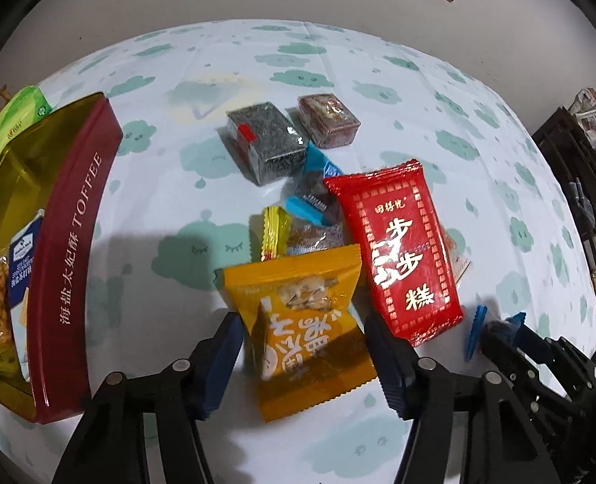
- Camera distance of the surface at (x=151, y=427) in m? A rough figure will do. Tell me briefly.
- 0.09 m or so.
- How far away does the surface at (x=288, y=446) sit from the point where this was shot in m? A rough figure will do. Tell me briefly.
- Depth: 0.10 m.
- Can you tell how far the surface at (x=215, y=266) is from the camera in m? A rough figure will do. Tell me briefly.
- Looks like 0.13 m.
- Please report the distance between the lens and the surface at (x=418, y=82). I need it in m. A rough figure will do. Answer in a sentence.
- It's roughly 0.28 m from the lens.
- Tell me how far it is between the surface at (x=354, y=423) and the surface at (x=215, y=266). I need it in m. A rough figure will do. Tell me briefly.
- Looks like 0.12 m.
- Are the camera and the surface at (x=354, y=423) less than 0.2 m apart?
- yes
